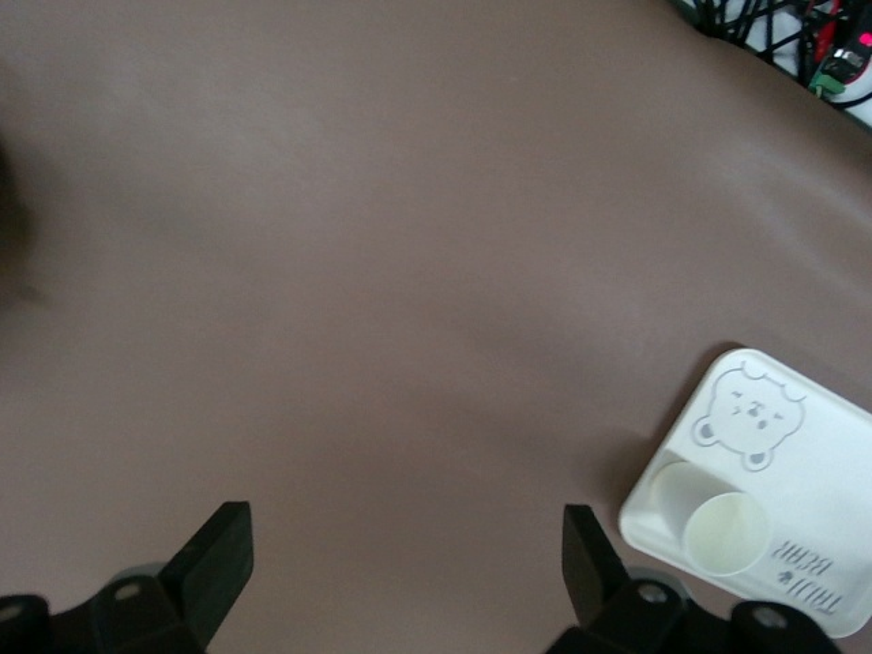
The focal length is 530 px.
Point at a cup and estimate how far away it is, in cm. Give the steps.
Pixel: (722, 527)
Endpoints: (680, 544), (735, 489)
Apparent size = sqrt((735 - 680)^2 + (544 - 489)^2) = 78 px
Actual size ≈ 6.3 cm
Depth = focal length * actual size / apparent size = 530 * 6.3 / 78 = 42.8 cm
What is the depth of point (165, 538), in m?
0.49
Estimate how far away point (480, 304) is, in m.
0.47
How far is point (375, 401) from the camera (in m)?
0.48
